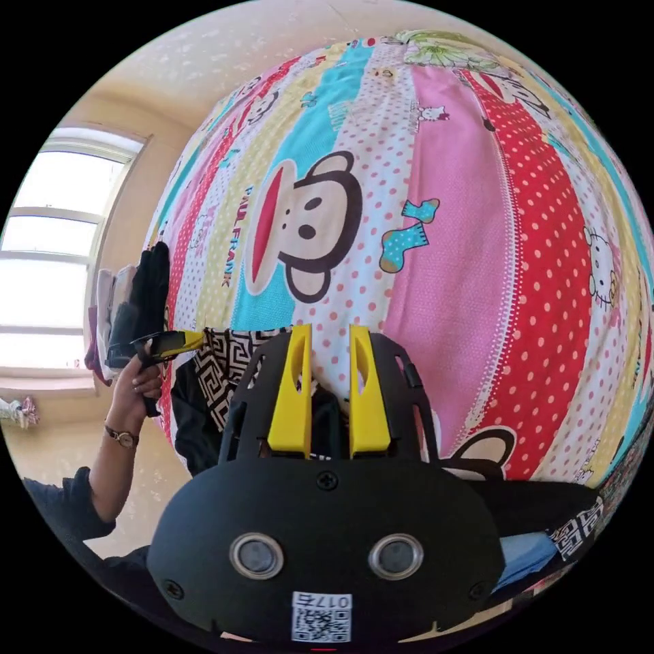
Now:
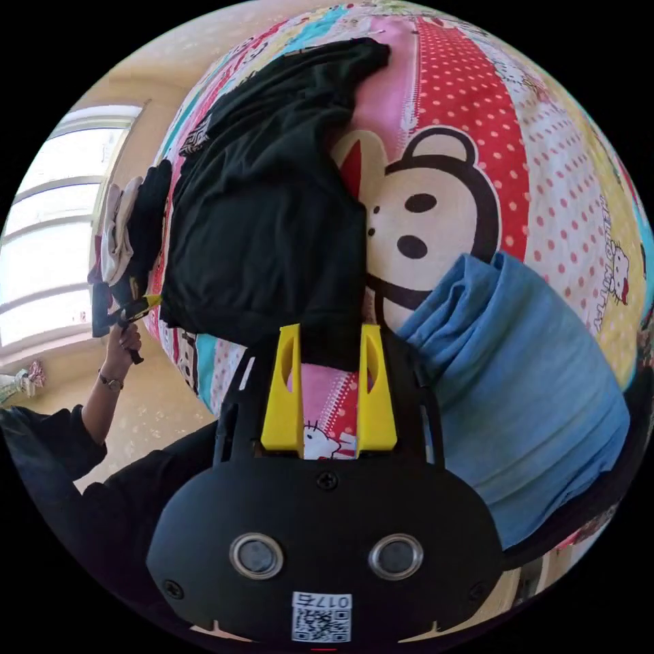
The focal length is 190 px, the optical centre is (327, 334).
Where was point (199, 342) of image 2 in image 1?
hidden
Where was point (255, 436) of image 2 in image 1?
on the gripper
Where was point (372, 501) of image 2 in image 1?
on the gripper
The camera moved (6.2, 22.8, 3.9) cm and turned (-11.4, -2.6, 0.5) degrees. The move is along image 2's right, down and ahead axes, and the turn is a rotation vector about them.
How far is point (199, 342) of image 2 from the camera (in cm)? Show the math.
In image 1: hidden, so can't triangulate
Estimated depth ~ 28.9 cm
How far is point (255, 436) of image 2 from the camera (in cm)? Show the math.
In image 1: it moves with the camera, so can't triangulate
Estimated depth ~ 6.1 cm
